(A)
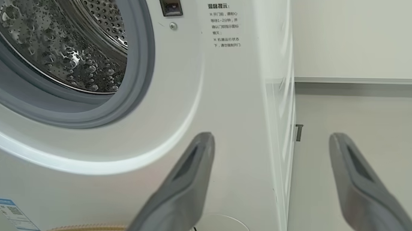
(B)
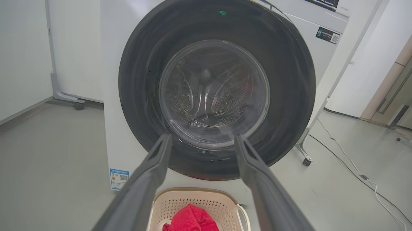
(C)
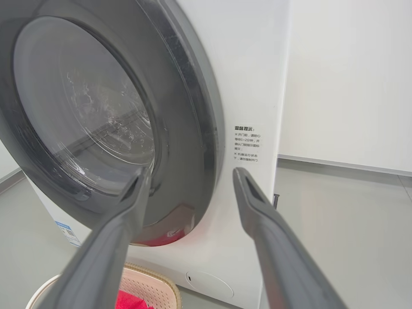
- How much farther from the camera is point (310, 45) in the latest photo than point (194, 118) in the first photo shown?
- 28.9 cm
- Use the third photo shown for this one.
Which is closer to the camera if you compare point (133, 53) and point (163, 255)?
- point (133, 53)
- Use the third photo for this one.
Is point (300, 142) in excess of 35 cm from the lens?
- yes
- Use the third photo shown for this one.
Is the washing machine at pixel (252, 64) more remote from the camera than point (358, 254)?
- no
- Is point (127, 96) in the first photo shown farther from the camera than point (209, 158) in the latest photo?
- yes
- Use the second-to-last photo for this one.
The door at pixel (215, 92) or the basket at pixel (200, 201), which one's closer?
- the door
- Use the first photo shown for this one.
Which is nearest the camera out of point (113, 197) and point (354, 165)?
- point (354, 165)
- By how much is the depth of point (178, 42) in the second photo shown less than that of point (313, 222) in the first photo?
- 20.3 cm
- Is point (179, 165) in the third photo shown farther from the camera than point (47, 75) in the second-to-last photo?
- no
